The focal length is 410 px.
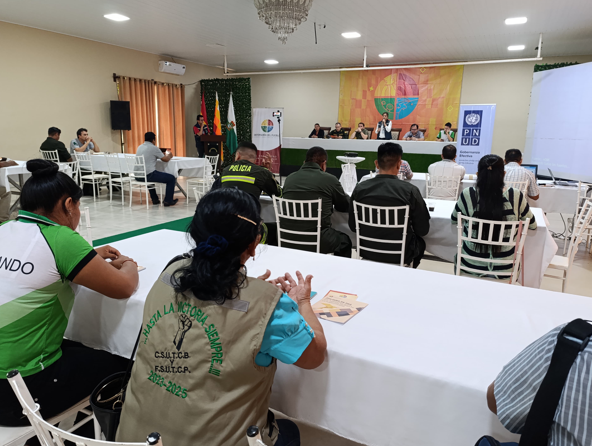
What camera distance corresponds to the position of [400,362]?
3.51 ft

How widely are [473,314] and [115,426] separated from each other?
1.13 m

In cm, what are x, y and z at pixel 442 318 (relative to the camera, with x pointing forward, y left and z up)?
(131, -47, -31)

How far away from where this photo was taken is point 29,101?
760 cm

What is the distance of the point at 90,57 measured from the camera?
8463mm

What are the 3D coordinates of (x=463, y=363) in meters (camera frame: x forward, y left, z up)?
(1.07, -0.44, -0.37)

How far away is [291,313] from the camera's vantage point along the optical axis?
1006 millimetres

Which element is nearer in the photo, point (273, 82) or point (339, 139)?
point (339, 139)

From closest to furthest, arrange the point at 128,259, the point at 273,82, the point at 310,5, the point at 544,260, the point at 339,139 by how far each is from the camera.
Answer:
the point at 128,259 < the point at 544,260 < the point at 310,5 < the point at 339,139 < the point at 273,82

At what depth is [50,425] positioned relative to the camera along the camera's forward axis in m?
0.81

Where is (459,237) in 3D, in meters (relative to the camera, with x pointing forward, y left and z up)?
(2.64, -1.06, -0.10)

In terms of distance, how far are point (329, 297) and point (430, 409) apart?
53 centimetres

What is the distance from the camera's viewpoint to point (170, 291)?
3.33 ft

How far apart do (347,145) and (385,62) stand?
2.73m

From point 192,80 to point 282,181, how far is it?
415 centimetres

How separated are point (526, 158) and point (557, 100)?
1760 mm

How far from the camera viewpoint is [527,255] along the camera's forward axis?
2.90 meters

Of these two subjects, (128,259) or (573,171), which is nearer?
(128,259)

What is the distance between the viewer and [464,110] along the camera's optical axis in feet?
27.7

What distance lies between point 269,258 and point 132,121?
8896 mm

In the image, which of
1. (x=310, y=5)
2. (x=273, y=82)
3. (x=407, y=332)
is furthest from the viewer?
(x=273, y=82)

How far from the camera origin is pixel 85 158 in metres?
7.55

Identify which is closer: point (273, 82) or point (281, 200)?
point (281, 200)
